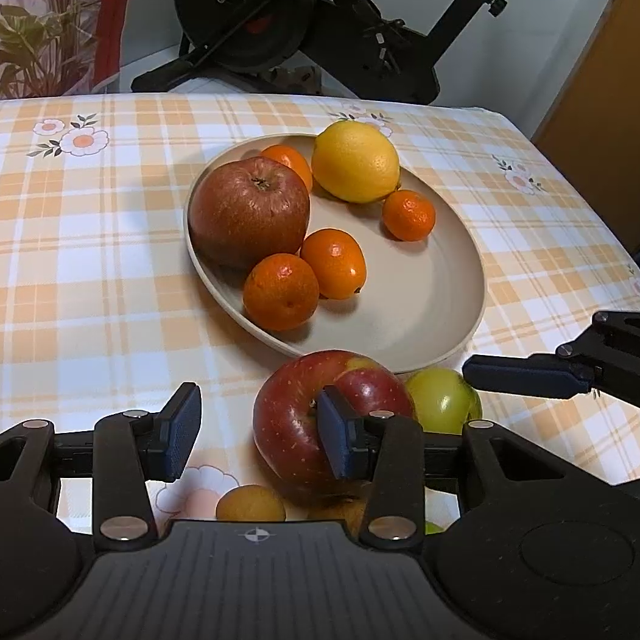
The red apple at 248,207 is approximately 0.07 metres in width.
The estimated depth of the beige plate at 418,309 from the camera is 0.28 metres.
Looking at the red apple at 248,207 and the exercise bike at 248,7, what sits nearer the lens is the red apple.
